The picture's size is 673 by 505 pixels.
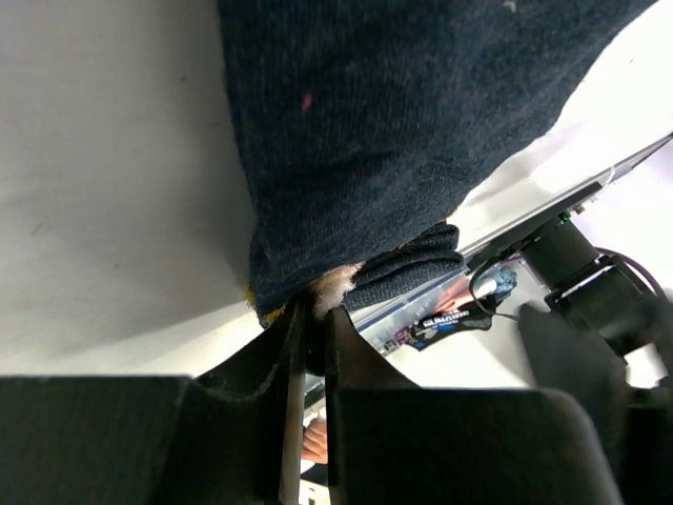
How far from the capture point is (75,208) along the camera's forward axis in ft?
0.198

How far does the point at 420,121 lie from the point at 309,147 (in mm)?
20

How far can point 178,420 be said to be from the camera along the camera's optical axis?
0.106 feet

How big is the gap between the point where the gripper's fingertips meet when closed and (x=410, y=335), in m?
0.781

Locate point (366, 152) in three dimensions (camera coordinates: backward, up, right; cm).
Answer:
(-7.6, 1.9, 0.6)

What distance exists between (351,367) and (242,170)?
4.4 cm

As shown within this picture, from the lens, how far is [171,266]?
9.2cm

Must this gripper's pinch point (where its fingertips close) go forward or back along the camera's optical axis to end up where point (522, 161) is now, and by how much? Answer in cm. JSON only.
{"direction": "forward", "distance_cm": 4.9}

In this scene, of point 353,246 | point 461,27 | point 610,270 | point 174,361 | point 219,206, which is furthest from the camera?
point 610,270

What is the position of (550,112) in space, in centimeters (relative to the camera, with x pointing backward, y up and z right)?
(-9.9, 3.5, 5.2)

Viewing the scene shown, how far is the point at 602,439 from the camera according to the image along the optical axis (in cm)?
17.0

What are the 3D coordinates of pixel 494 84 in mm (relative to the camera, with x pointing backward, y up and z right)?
(-77, 32, 30)

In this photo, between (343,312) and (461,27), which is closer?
(461,27)

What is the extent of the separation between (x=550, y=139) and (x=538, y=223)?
25.1cm

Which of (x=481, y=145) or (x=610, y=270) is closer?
(x=481, y=145)

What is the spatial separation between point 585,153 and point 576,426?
30.0 centimetres

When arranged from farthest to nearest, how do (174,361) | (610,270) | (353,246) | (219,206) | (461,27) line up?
1. (610,270)
2. (174,361)
3. (353,246)
4. (219,206)
5. (461,27)

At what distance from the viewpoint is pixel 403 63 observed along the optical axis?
6.1cm

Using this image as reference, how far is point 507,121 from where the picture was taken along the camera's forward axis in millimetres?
89

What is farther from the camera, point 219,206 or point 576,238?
point 576,238

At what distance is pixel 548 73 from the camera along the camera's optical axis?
8.0cm

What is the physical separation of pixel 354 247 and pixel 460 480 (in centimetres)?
8.6

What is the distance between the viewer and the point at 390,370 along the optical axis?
0.082 m

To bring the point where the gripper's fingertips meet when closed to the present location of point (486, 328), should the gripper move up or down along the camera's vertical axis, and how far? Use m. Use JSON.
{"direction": "down", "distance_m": 0.142}

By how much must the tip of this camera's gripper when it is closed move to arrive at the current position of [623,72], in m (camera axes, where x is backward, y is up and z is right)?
(-0.011, 0.090, 0.119)

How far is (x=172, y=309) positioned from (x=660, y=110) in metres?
0.363

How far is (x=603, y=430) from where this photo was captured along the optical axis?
0.564 ft
